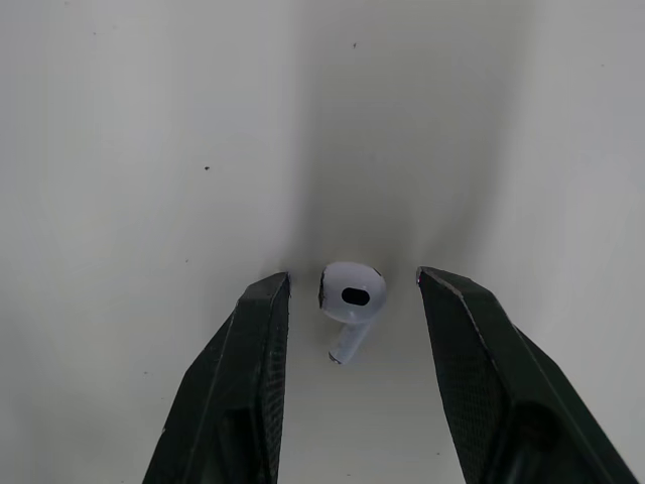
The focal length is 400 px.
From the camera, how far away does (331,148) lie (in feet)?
0.302

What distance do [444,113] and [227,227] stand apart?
59mm

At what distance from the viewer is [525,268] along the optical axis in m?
0.105

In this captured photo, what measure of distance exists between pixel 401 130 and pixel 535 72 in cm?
3.2

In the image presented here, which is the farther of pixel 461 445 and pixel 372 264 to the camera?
pixel 372 264

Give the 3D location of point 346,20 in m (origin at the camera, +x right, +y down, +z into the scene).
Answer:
(0.005, -0.047, 0.082)

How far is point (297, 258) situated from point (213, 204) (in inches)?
0.99

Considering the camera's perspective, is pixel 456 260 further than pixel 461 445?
Yes

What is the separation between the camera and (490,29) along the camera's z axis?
3.27 inches

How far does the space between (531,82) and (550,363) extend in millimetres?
62

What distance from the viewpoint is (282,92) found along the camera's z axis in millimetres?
87

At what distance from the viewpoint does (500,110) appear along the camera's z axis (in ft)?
0.294

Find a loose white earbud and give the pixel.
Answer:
[351, 300]

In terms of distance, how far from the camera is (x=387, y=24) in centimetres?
8.2

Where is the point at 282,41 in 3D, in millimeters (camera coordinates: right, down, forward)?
(-9, -43, 83)

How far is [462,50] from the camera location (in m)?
0.084

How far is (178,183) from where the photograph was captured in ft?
0.310
